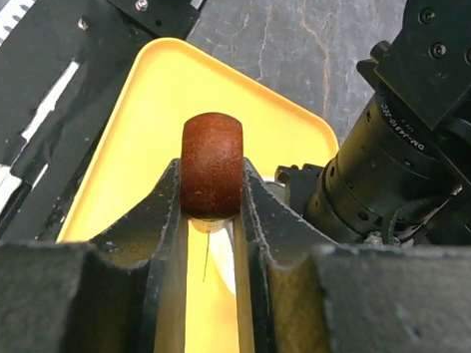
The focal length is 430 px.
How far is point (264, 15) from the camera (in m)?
0.441
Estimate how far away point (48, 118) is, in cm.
31.9
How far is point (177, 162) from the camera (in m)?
0.137
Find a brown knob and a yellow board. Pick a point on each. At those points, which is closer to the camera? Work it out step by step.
Brown knob: at (211, 149), depth ≈ 10.5 cm
Yellow board: at (182, 84), depth ≈ 37.5 cm
Compare the depths: 10.5 < 37.5
Closer: brown knob
